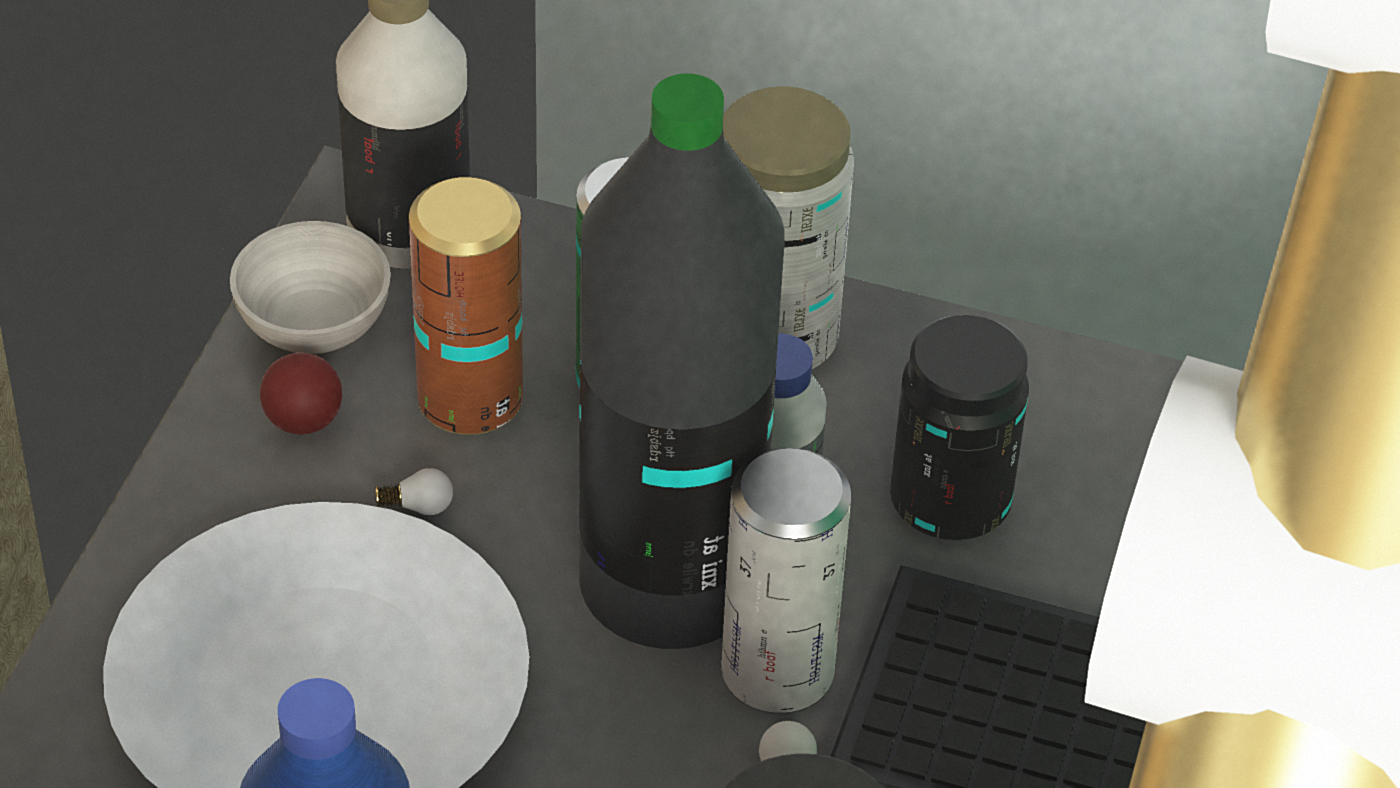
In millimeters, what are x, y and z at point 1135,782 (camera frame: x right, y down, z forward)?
(112, 100, 859)

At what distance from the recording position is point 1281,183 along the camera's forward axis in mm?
2092

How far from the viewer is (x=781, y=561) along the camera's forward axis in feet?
4.817

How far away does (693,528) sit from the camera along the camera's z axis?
4.969ft

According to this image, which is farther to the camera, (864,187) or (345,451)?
(864,187)

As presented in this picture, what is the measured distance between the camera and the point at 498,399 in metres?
1.649

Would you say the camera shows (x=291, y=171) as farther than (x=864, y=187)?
Yes

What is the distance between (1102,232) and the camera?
7.117ft

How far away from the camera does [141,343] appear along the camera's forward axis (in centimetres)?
284.7

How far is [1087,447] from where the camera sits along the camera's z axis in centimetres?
167.3

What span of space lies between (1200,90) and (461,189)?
0.636 metres

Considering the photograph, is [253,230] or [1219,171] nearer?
[1219,171]

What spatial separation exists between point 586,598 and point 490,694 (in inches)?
3.08

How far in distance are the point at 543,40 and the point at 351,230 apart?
0.520 m

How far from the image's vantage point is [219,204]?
2965mm

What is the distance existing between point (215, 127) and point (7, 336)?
0.307 metres

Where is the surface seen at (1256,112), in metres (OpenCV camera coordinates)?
(0.343, -0.174, 2.058)

